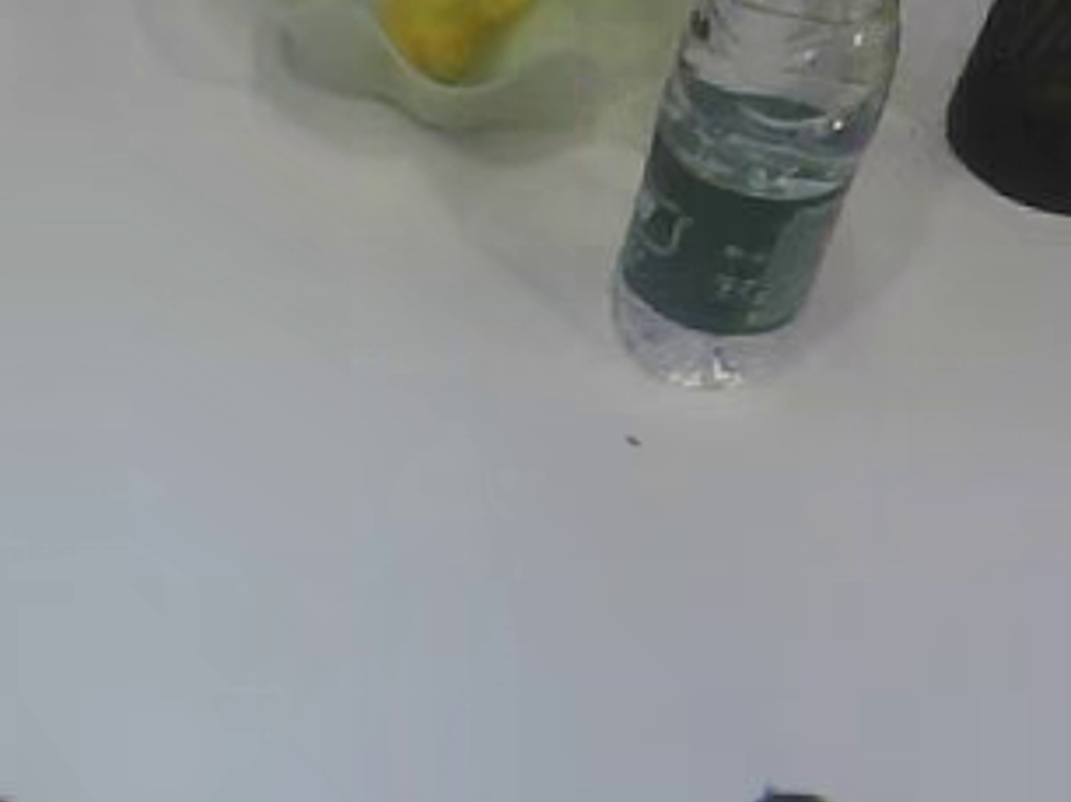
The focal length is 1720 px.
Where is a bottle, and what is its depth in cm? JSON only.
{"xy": [778, 89], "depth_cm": 45.9}
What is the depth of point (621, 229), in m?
0.590
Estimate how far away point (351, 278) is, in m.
0.562
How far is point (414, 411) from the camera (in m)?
0.528
